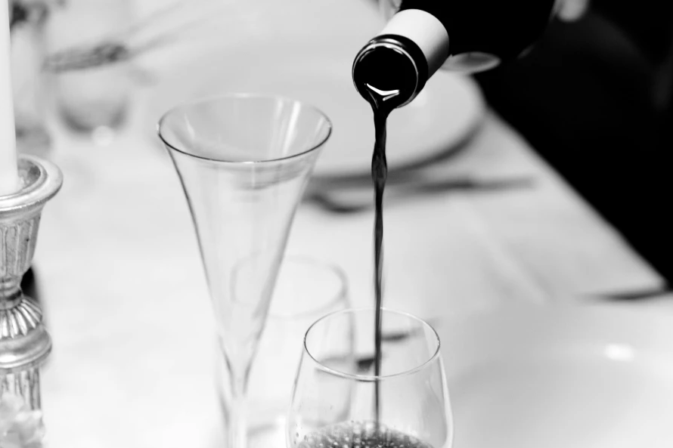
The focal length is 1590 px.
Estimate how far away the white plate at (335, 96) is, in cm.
139.6
